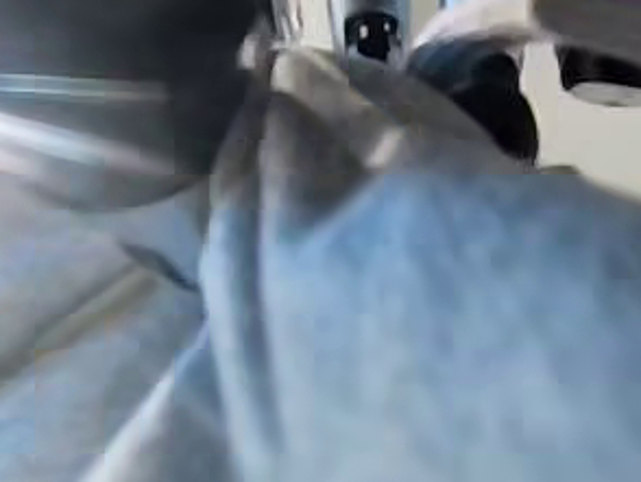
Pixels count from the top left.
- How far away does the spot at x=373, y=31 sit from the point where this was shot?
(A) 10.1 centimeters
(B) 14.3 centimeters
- B
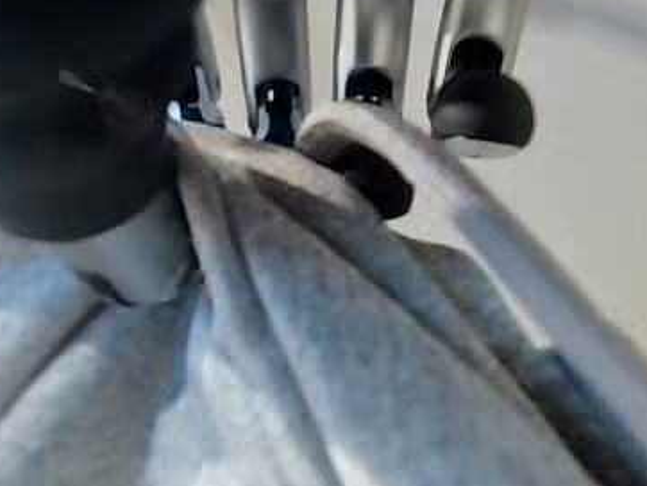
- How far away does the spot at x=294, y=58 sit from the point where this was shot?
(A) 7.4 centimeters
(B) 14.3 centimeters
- B
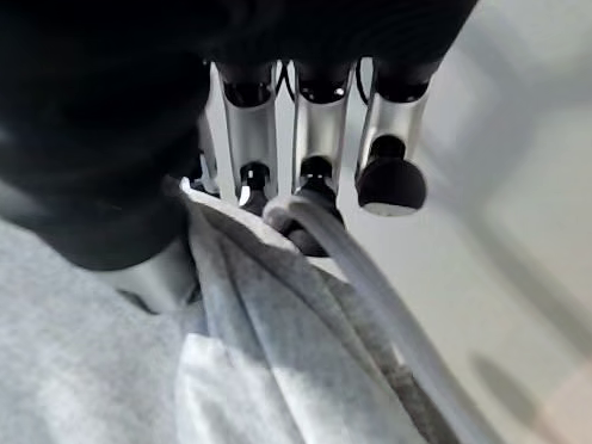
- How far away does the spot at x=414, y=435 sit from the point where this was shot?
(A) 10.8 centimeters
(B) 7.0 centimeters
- B
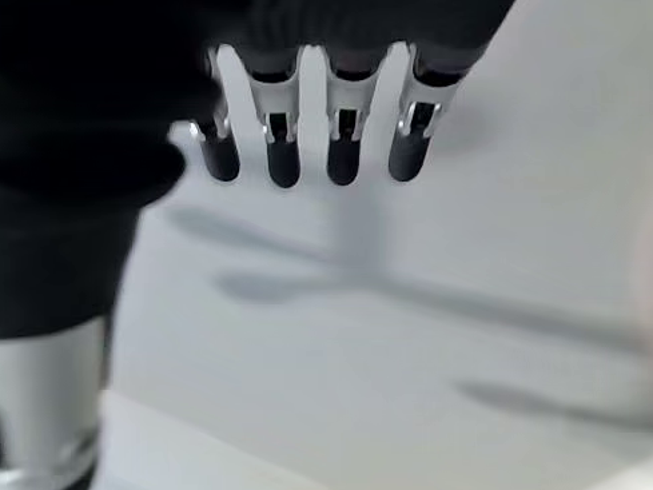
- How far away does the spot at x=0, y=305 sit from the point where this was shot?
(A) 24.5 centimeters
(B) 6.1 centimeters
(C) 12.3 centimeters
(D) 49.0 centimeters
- B
